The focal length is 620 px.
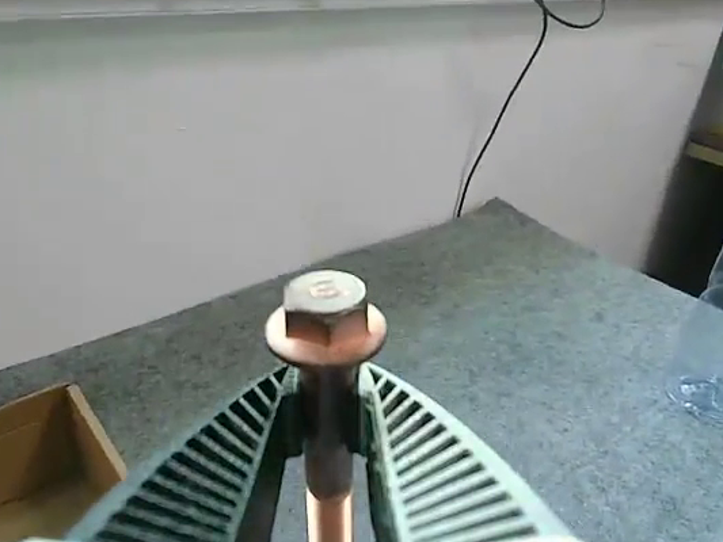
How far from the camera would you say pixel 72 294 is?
446 millimetres

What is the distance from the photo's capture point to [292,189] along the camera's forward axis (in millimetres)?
530

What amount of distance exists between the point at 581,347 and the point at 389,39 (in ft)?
0.98

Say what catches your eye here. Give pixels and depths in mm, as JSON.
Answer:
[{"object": "cardboard box", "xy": [3, 462], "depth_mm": 314}]

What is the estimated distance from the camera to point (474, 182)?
0.68 metres

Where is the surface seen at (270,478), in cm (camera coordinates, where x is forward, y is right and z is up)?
(10.0, -1.5, -3.4)

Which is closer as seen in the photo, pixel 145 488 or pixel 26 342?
pixel 145 488

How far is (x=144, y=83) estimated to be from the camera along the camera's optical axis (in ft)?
1.34

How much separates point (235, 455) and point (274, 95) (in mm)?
417

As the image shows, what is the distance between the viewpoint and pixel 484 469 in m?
0.09

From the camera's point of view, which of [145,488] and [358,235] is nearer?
[145,488]

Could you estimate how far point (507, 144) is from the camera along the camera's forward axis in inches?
27.18

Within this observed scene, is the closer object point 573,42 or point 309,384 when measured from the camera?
point 309,384

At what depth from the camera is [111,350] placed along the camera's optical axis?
0.42m

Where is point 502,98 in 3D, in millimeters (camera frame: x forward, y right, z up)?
(653, 146, 180)

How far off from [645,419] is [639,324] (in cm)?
12.7

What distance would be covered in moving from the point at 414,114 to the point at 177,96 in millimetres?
238

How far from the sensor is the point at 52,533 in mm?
307
